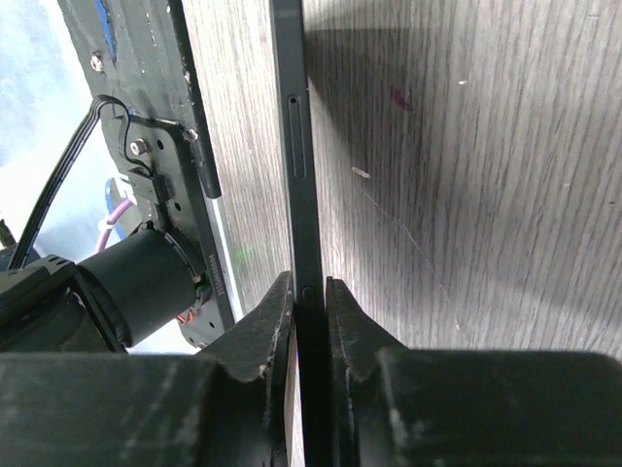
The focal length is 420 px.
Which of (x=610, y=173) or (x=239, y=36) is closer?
(x=610, y=173)

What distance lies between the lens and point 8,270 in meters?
0.224

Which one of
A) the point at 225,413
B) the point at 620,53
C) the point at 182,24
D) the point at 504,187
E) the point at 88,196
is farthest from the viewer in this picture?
the point at 88,196

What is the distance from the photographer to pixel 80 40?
0.258m

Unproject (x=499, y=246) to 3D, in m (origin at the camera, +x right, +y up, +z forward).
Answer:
(0.066, -0.005, 0.145)

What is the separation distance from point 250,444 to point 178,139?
0.669 ft

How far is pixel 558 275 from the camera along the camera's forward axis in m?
0.136

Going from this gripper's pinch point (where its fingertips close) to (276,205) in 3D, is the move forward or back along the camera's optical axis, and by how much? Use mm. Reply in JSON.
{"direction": "forward", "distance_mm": 66}

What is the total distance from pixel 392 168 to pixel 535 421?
13.5 cm

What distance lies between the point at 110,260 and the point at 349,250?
0.493ft

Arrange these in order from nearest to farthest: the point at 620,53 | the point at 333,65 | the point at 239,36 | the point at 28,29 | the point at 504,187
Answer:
the point at 620,53 → the point at 504,187 → the point at 333,65 → the point at 239,36 → the point at 28,29

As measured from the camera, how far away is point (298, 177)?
107 millimetres

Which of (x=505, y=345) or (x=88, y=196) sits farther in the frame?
(x=88, y=196)

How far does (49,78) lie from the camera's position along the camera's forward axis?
31.5 cm

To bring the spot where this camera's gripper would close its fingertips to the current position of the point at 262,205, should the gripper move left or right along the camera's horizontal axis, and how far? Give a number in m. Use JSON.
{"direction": "left", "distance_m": 0.026}

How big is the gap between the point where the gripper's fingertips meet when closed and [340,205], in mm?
49

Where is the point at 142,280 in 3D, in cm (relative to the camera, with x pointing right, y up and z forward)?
(-10.2, -2.9, 25.7)

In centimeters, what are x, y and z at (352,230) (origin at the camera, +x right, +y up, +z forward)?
(1.9, 0.2, 18.8)

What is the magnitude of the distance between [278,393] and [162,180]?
0.201m

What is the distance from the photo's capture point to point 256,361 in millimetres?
74

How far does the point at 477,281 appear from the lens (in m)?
0.158

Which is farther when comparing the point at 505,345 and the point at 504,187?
the point at 505,345

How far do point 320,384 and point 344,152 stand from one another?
96 mm

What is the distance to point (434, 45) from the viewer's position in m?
0.128

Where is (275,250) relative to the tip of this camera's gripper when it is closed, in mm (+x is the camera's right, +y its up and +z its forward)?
(-21, 8, 86)

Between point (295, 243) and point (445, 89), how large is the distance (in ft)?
0.234

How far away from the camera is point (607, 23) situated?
99 mm
